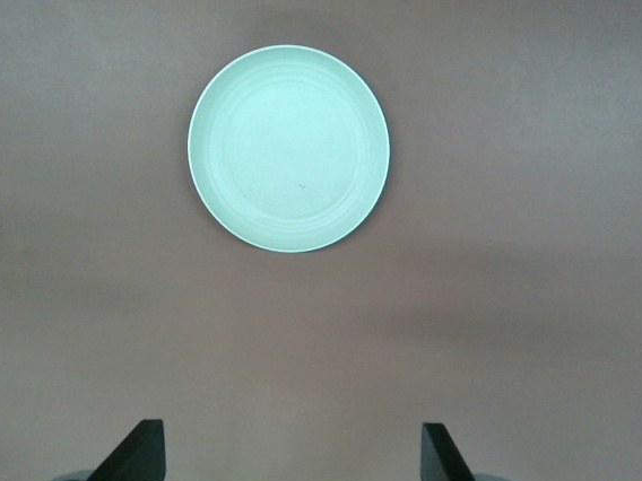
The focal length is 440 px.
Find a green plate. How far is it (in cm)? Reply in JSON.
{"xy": [287, 148], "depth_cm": 50.9}
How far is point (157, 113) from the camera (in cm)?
49.9
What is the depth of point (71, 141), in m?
0.506
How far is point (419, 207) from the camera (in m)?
0.535
